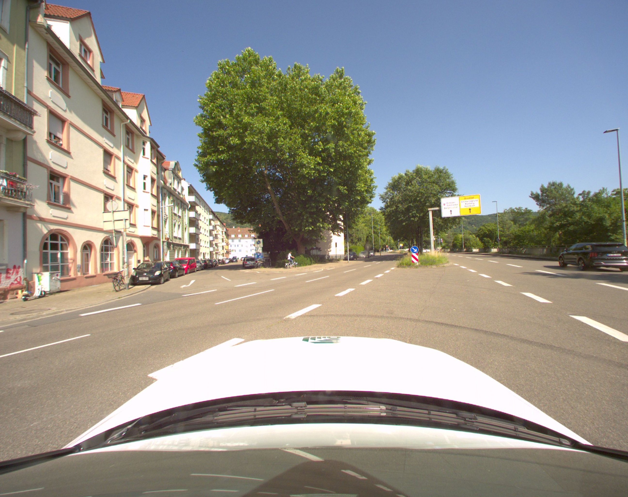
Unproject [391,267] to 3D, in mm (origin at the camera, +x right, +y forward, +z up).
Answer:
(6226, 20023, -1722)

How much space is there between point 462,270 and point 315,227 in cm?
1440

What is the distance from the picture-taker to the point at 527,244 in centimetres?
3840

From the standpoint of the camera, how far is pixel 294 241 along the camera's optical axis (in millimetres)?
35364

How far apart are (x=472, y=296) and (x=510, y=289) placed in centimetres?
219

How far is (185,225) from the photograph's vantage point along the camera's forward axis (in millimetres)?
39571

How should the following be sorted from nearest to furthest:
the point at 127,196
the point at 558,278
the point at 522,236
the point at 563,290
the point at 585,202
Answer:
the point at 563,290 < the point at 558,278 < the point at 127,196 < the point at 585,202 < the point at 522,236

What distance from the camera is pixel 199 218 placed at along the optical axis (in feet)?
167

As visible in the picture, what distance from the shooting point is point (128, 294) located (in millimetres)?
11232

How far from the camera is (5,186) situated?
10262 mm

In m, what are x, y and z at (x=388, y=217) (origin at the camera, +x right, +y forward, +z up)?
(10.29, 34.65, 4.26)

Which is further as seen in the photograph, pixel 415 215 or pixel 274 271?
pixel 415 215

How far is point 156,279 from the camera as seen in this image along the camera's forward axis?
595 inches

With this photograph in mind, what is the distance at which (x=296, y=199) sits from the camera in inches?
1025

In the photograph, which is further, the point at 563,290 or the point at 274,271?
the point at 274,271

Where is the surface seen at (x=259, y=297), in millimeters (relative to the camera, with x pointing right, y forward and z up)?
(-2120, 8507, -1784)

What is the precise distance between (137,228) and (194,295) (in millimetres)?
17943

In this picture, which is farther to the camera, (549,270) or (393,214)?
(393,214)

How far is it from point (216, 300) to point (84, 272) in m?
13.7

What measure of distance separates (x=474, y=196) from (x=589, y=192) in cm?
1050

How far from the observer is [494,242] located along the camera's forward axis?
51.9 m

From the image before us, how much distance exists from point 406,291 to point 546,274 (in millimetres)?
10162

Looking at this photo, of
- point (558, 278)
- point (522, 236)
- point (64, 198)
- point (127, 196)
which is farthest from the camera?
point (522, 236)
